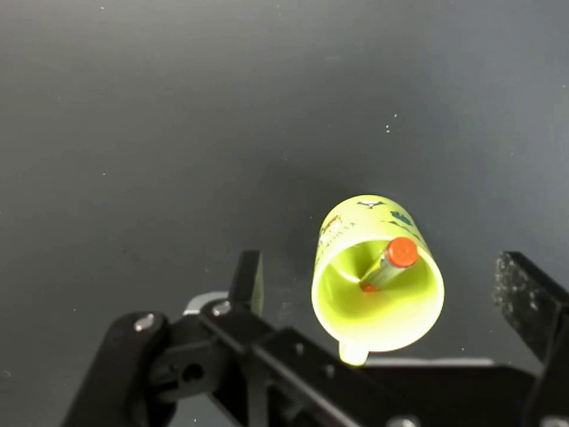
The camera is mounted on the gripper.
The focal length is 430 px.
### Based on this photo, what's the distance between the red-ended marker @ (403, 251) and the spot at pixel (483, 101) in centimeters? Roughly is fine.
Looks like 16 centimetres.

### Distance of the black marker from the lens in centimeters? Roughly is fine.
No black marker in view, so I can't say.

